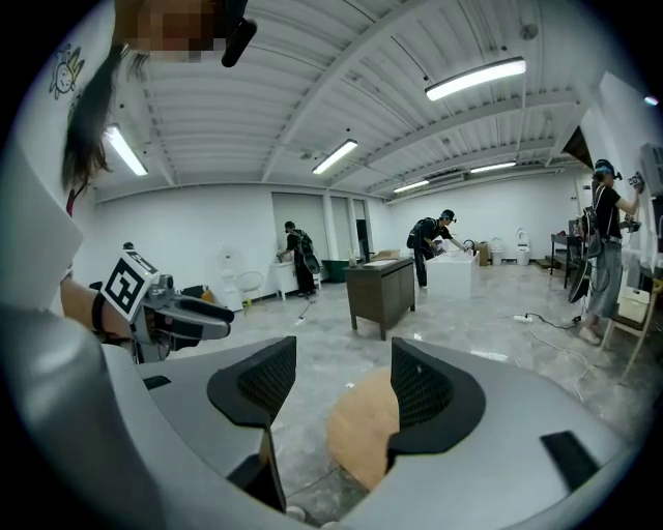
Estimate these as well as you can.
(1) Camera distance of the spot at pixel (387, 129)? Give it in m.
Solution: 2.154 meters
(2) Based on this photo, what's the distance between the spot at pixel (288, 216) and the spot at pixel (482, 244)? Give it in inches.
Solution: 216.2 inches
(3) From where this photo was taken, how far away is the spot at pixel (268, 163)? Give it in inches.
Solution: 101.7 inches
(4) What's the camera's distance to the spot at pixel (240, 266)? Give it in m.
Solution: 3.053 meters
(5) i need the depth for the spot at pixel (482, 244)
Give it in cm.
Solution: 355.9 centimeters
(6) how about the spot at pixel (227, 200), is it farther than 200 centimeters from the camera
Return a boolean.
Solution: true
